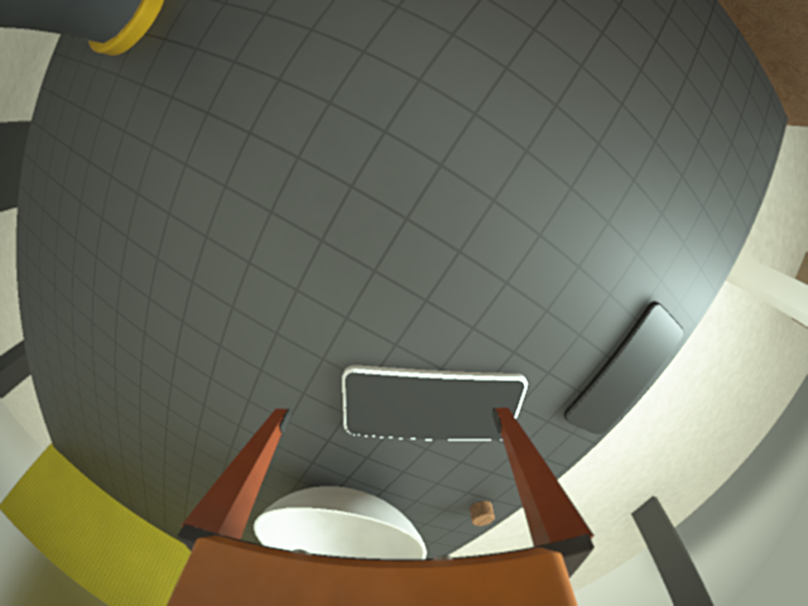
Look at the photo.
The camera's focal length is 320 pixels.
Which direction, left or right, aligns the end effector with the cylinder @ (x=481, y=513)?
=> right
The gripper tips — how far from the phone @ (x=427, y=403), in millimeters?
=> 122
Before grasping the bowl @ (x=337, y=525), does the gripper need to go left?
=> Yes.
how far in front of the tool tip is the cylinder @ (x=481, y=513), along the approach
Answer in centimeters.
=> 9.8
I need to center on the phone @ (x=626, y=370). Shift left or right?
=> right
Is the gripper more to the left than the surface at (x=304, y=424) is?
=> No.
